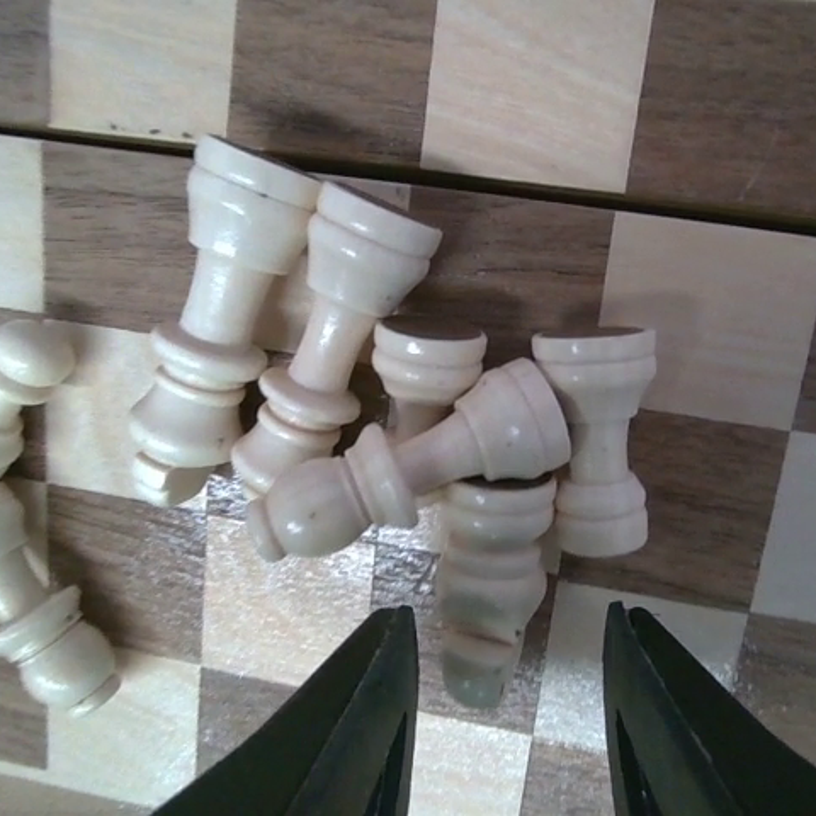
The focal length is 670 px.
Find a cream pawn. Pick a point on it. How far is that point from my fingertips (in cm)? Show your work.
Where the fingertips would meet: pixel (509, 647), depth: about 9.5 cm
Cream pawn: pixel (504, 432), depth: about 8.6 cm
Ahead = object depth - fingertip depth = 8.6 - 9.5 = -0.9 cm
Right of the fingertips: about -0.1 cm
Down from the fingertips: about -3.1 cm
Total distance = sqrt(ahead^2 + right^2 + down^2) = sqrt((-0.9)^2 + (-0.1)^2 + (-3.1)^2) = 3.2 cm
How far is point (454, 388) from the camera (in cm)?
9.2
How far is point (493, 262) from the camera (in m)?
0.100
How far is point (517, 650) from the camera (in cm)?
9.9
